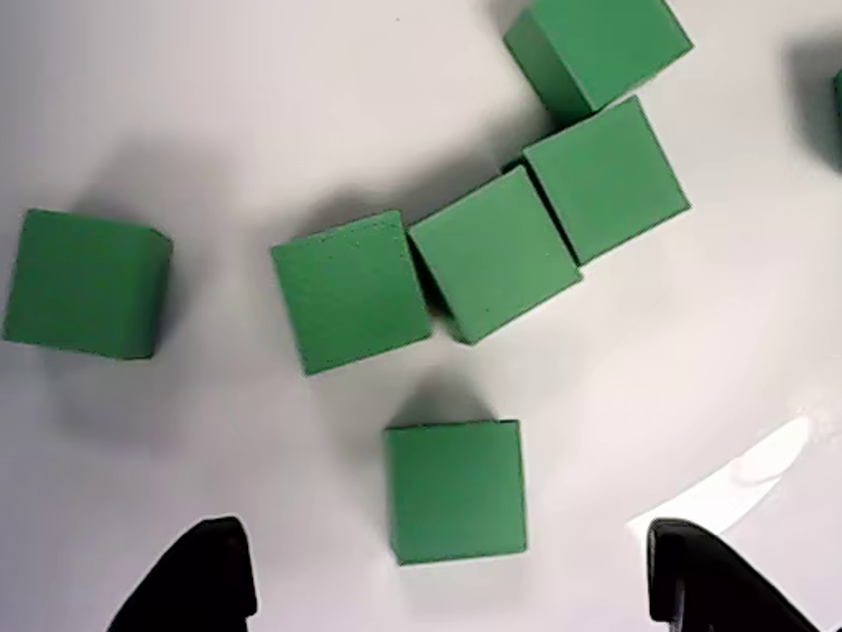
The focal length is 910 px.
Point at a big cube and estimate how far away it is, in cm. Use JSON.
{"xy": [456, 474], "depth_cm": 15.4}
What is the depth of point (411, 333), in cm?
14.9
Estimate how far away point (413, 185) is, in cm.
16.9
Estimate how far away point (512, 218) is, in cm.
15.2
